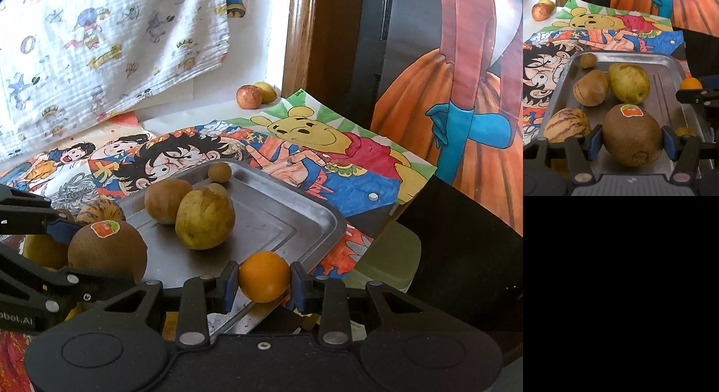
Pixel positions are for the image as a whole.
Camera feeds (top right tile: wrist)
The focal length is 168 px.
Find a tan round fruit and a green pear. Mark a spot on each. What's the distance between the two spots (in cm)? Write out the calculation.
Tan round fruit: pixel (591, 88), depth ≈ 20.0 cm
Green pear: pixel (629, 83), depth ≈ 20.5 cm
Difference across the image ≈ 4.6 cm
Depth difference = 20.5 − 20.0 = 0.5 cm
Distance = √(difference across the image² + depth difference²) = √(4.6² + 0.5²) = 4.6 cm
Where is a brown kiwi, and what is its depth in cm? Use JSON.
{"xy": [632, 135], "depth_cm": 12.1}
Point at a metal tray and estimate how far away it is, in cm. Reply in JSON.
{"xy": [663, 87], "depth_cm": 26.7}
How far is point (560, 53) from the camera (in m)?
0.314
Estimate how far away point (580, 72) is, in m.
0.278
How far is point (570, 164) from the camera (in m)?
0.068
